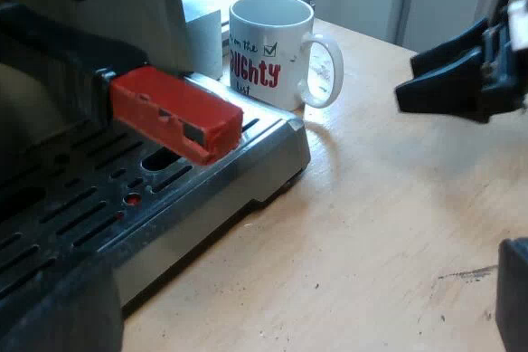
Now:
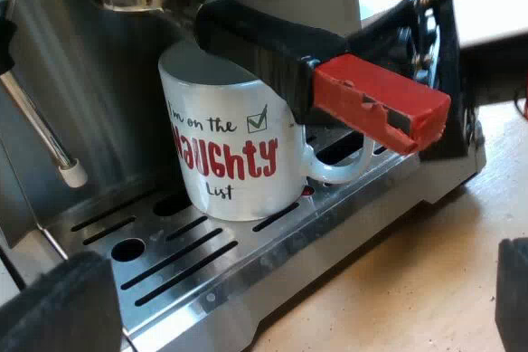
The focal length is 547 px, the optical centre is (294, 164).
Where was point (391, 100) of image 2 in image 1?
[186, 114]
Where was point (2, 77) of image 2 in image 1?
out of view
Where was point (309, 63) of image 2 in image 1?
[104, 76]
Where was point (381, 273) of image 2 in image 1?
[214, 274]
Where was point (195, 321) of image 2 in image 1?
hidden
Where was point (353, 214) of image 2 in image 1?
[182, 218]
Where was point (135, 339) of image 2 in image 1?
out of view
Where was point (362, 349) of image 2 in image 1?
[195, 351]
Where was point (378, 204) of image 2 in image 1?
[207, 206]
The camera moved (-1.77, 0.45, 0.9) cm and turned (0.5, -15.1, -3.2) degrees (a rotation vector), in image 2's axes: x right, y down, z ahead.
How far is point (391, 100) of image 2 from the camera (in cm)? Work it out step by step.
In image 1: (186, 114)
Lens distortion: small
With the camera's turn undone = (186, 114) rotated by (-0.5, 15.1, 3.2) degrees = (334, 118)
Parallax in x = 334 - 391 = -57 px
Pixels from centre = 334 - 294 = 40 px
Depth = (focal length · move right - pixels from centre · move ahead) / parallax = (547 · (-1.77) - 40 · 0.9) / (-57) = (-968.19 - 36) / (-57) = -1004.19 / (-57) = 17.6 cm
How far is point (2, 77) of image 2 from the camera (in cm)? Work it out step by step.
In image 1: out of view, so can't triangulate
Depth by eye ≈ 28.2 cm
